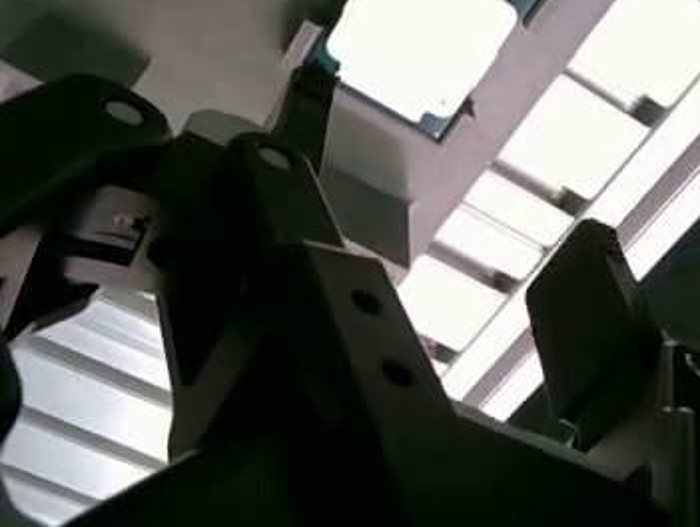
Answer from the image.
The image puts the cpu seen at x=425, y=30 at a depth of 8.4 inches.
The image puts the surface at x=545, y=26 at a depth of 8.9 inches.
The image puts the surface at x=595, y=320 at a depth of 5.3 inches.
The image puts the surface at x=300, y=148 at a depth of 5.1 inches.
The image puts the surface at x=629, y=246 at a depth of 10.7 inches.
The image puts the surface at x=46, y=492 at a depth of 14.5 inches.
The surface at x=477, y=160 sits 9.9 inches from the camera.
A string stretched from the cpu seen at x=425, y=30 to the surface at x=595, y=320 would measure 4.3 inches.
